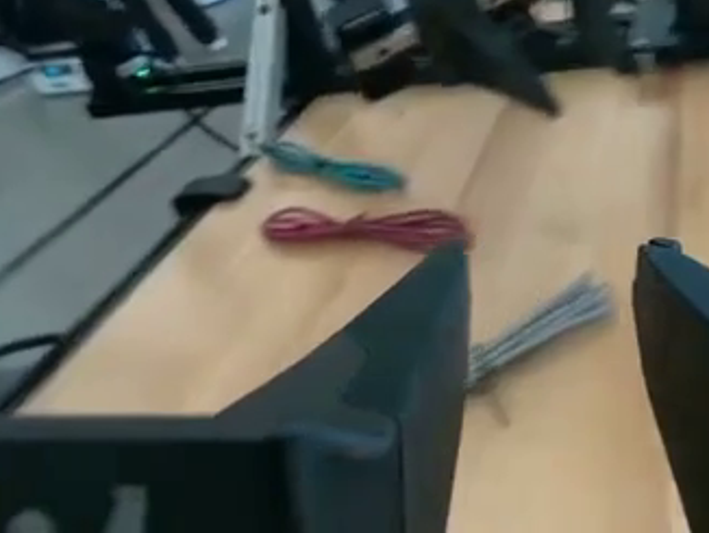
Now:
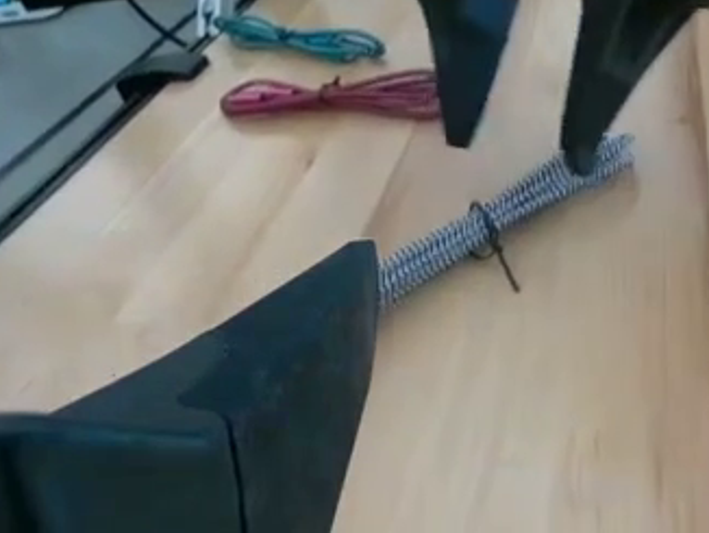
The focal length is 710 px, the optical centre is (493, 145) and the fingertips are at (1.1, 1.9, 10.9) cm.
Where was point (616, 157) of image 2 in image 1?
[597, 307]
